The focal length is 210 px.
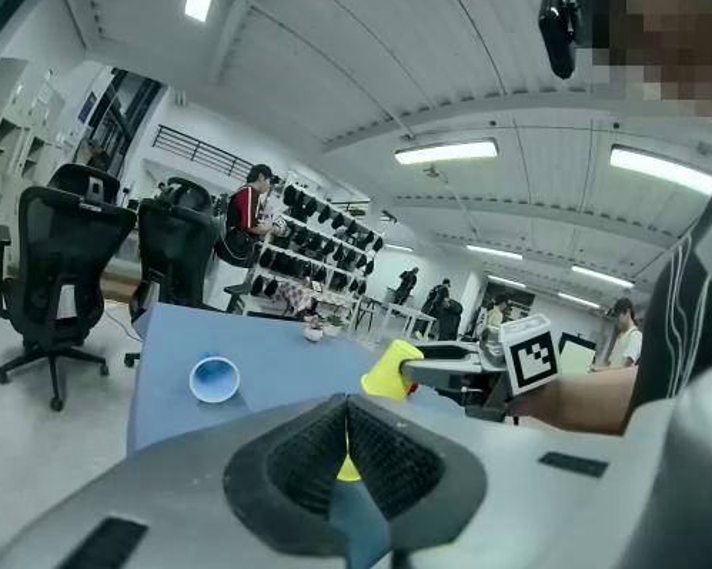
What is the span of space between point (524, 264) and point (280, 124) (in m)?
5.63

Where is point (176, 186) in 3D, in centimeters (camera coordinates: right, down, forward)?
(-79.9, -45.1, 73.7)

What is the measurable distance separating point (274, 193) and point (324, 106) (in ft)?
4.50

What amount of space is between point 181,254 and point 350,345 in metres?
0.86

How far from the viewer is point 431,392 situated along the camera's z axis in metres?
0.60

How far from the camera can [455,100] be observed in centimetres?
160.9

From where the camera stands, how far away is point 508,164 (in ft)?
7.03

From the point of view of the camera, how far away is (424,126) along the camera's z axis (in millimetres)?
1924

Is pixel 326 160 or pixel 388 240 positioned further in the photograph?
pixel 388 240

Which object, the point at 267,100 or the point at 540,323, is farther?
the point at 267,100

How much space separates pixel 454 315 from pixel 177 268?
2.94 meters

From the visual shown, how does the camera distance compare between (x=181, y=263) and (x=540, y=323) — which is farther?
(x=181, y=263)

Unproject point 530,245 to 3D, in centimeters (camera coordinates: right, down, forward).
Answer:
(367.5, -82.1, 385.9)

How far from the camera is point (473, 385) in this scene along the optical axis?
0.23m

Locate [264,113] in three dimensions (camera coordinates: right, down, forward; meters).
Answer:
(-1.282, -2.495, 2.477)

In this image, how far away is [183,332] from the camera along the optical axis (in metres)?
0.41

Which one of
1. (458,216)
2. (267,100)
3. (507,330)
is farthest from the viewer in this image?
(458,216)

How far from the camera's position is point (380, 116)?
2.21 meters

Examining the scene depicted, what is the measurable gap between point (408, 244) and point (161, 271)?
5.05m

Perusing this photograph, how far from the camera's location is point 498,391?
0.21 metres

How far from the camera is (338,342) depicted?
0.78 m

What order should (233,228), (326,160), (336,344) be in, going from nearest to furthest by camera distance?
(336,344) → (233,228) → (326,160)

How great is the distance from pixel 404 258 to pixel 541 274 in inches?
132.13
